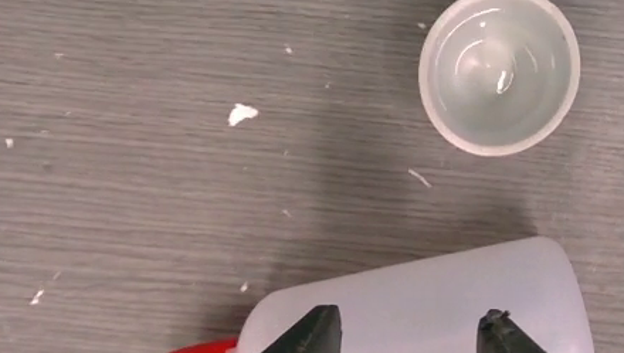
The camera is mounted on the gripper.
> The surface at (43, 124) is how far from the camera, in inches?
9.2 in
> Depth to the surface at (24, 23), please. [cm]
22.7 cm
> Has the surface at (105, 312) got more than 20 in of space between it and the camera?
No
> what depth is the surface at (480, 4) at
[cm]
16.7 cm
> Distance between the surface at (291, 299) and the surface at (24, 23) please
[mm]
128 mm
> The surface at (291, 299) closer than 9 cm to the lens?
No
